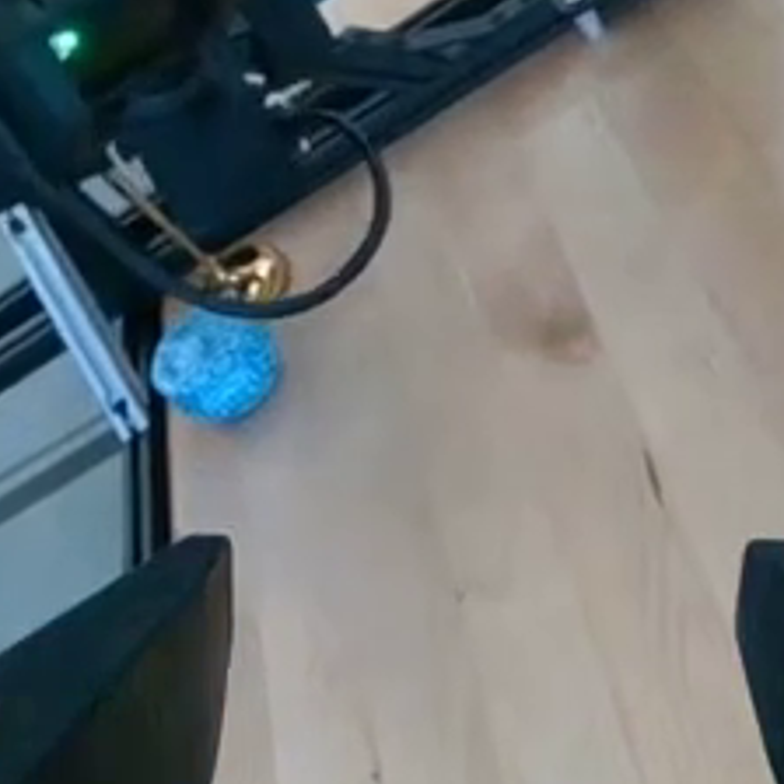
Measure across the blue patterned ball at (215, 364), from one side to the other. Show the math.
Real span ≈ 5.1 cm
Edge pixels: (206, 417), (223, 321)
Span in the image = sqrt((223 - 206)^2 + (417 - 321)^2) = 97 px
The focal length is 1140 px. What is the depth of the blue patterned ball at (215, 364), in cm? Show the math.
Distance = focal length * real span / span in the image = 1140 * 5.1 / 97 = 59.9 cm
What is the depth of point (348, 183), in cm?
65.3
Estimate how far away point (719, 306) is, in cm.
46.2
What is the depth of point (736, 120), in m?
0.512
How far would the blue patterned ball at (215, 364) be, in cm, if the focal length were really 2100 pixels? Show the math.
Distance = focal length * real span / span in the image = 2100 * 5.1 / 97 = 110.4 cm
